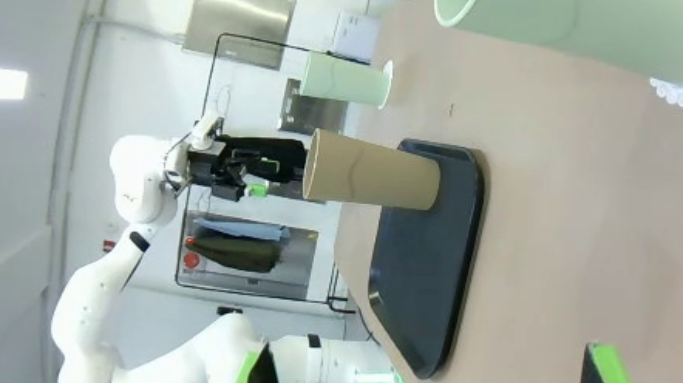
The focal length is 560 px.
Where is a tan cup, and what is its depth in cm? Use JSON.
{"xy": [348, 170], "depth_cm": 64.0}
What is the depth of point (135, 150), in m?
0.99
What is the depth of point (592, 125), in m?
0.41
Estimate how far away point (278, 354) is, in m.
1.07
